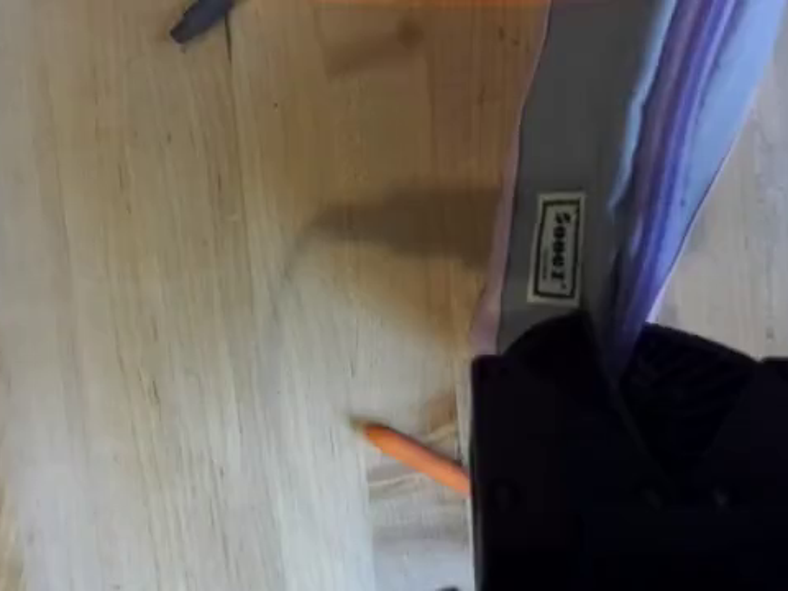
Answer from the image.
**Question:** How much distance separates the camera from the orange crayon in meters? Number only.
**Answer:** 0.275

